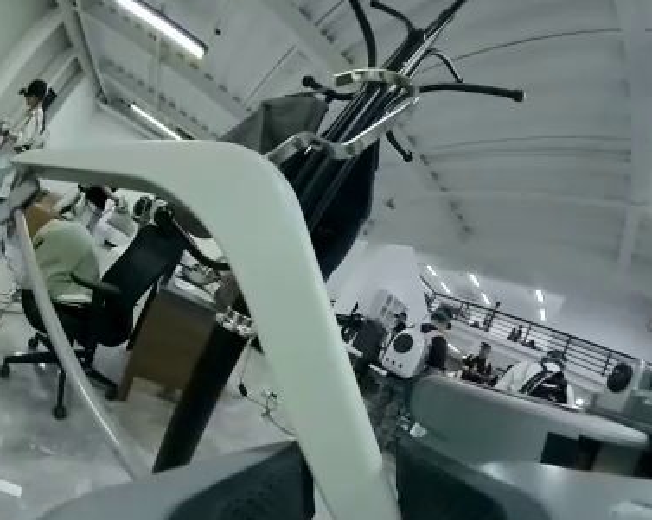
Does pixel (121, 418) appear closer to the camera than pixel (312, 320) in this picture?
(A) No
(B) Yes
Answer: A
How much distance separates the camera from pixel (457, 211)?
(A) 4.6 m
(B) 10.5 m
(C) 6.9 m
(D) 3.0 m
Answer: D
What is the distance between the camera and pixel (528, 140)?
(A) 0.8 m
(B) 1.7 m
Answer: B
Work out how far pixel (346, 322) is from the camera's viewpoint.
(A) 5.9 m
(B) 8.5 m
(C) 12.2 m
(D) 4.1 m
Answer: D
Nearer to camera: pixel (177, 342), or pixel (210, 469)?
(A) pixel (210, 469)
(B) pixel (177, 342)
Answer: A
